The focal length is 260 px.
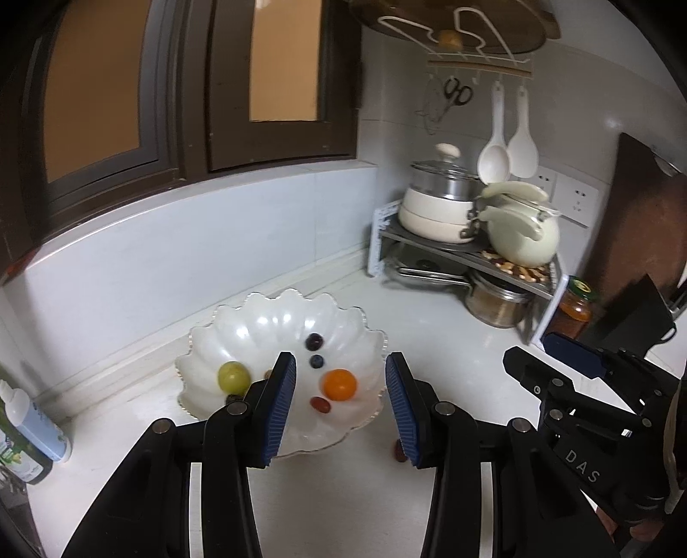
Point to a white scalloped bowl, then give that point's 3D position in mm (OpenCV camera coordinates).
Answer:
(257, 317), at (-136, 43, 416)

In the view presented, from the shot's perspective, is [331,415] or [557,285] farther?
[557,285]

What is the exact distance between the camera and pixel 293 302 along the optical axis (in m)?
0.433

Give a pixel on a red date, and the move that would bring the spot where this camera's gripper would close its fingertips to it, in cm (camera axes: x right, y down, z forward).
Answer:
(321, 404), offset (-2.4, 11.0, 18.5)

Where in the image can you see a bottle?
(30,424)

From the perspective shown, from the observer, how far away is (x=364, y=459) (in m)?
0.269

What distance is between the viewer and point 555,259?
39.5 centimetres

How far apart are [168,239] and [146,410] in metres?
0.256

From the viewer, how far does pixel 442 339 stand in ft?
1.472

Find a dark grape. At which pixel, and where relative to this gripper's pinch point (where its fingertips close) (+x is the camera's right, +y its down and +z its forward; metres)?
(314,342), offset (-0.039, 0.043, 0.268)

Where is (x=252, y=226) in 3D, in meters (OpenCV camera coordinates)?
(-0.142, -0.104, 0.400)

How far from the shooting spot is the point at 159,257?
0.306 meters

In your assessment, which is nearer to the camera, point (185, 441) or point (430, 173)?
point (185, 441)

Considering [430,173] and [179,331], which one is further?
[430,173]

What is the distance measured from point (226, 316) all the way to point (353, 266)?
1.072 feet

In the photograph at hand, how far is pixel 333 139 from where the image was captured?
50.7 cm

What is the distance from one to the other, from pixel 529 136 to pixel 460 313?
395 millimetres

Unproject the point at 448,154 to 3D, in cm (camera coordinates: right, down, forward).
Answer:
(21.0, -26.5, 42.9)

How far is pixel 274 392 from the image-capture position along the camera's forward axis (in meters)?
0.088

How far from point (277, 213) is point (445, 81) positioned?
447mm

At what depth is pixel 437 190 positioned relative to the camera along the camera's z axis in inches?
17.41

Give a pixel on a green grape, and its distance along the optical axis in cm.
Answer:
[232,377], 31.0 cm
